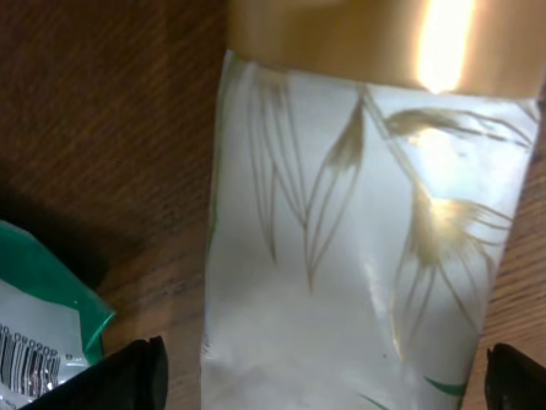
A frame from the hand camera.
> How far from the tips of my gripper is the green package at <17, 318> in cm? Tell me briefly.
10.8 cm in a straight line.
